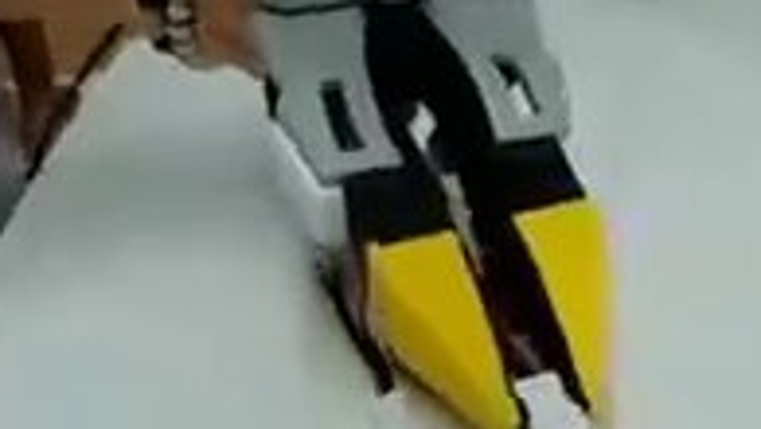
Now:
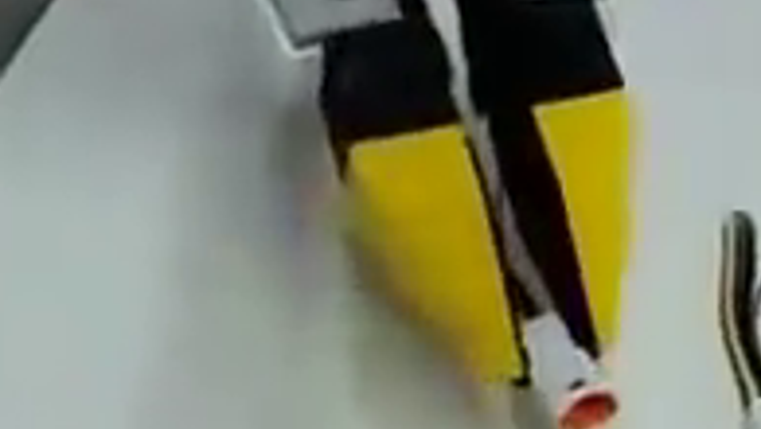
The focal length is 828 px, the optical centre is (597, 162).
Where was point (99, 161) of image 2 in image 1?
[68, 321]
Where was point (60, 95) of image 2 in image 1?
[30, 278]
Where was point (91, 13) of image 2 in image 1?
[50, 212]
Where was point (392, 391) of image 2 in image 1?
out of view
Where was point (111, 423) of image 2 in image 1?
out of view
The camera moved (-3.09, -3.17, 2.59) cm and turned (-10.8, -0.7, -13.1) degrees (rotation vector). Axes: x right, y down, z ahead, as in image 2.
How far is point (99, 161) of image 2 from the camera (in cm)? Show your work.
In image 1: (68, 321)
Lens distortion: too large to triangulate
Depth ≈ 21.1 cm
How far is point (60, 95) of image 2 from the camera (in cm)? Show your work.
In image 1: (30, 278)
Lens distortion: too large to triangulate
Depth ≈ 23.4 cm
